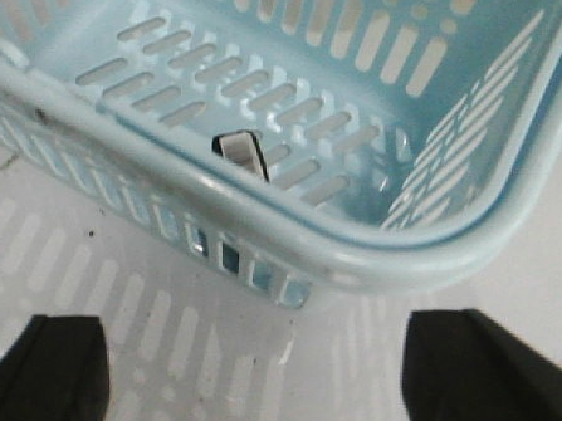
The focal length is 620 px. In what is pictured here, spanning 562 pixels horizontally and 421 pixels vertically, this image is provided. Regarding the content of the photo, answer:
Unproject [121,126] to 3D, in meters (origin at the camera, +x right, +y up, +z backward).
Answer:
(-0.052, 0.027, -0.199)

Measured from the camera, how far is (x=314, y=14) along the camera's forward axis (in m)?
0.40

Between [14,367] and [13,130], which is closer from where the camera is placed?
[14,367]

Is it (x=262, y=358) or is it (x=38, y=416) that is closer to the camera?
(x=38, y=416)

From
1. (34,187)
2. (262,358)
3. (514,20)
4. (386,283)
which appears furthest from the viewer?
(34,187)

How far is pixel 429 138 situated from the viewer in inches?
15.59

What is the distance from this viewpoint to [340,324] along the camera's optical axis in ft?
1.23

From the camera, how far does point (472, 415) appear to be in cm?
8.7

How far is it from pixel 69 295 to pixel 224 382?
0.10 m

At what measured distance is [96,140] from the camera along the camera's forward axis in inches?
7.81

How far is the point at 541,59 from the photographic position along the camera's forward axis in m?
0.24

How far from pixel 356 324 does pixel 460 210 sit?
185mm

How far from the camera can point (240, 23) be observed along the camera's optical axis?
1.435ft

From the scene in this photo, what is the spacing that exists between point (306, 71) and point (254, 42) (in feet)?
0.14

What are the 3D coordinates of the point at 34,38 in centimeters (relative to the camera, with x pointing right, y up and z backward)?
(-16.1, 11.2, -39.4)

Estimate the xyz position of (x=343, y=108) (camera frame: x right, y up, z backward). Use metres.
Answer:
(0.043, 0.070, -0.429)

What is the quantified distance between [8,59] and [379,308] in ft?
0.84

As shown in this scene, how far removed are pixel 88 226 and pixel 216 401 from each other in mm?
131

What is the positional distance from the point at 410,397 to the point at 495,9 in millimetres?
272

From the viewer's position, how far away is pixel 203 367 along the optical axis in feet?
1.16

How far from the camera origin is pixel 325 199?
39.8cm

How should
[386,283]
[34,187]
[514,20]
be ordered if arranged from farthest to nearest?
1. [34,187]
2. [514,20]
3. [386,283]

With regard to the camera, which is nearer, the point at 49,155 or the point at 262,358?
the point at 49,155
